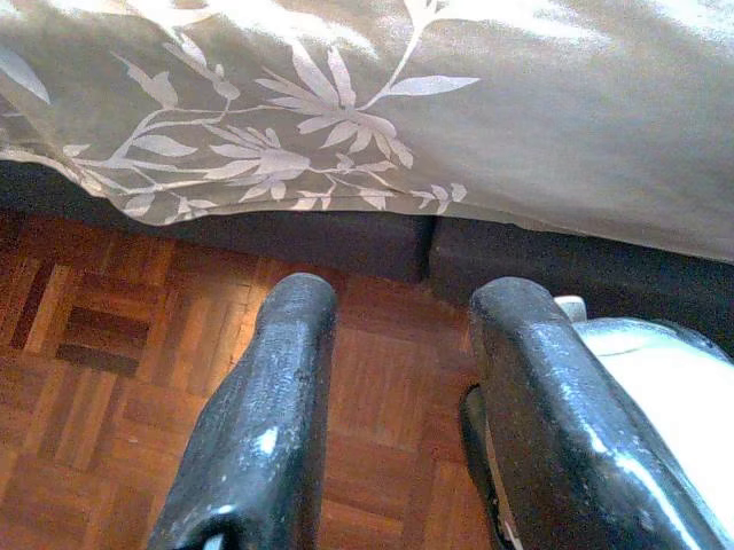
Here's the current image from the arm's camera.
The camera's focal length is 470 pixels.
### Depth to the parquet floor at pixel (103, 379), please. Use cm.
65.7 cm from the camera.

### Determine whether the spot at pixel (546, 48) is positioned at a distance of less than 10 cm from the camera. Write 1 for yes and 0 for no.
0

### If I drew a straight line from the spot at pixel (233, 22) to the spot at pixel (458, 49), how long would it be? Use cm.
It comes to 10.4 cm.

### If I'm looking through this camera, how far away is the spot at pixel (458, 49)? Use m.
Roughly 0.200 m from the viewpoint.

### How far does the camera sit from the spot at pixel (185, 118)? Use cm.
About 27.3 cm from the camera.

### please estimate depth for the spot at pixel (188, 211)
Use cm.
36.2 cm.

